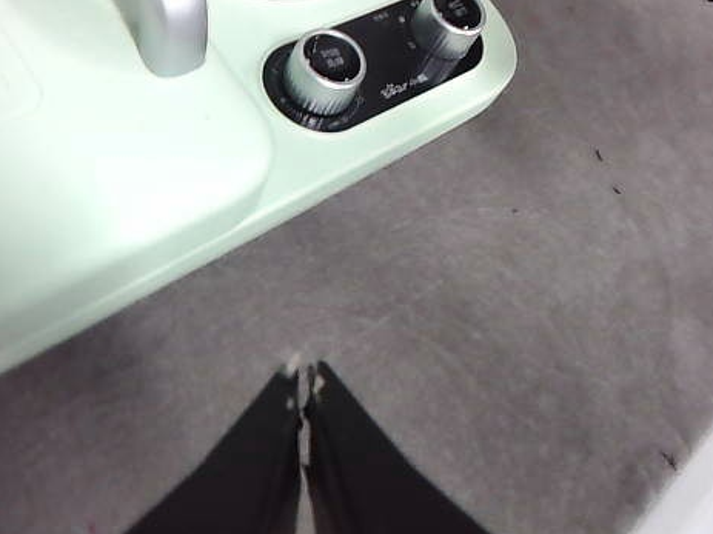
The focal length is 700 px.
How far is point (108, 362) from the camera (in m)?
0.29
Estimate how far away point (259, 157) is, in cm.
25.3
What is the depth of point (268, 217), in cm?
28.5
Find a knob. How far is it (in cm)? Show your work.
Location: (325, 65)
Endpoints: (305, 109), (343, 33)
Size in the image = sqrt((343 - 305)^2 + (109 - 33)^2) = 85 px
True size ≈ 3.9 cm
Depth = focal length * true size / size in the image = 700 * 3.9 / 85 = 32.1 cm
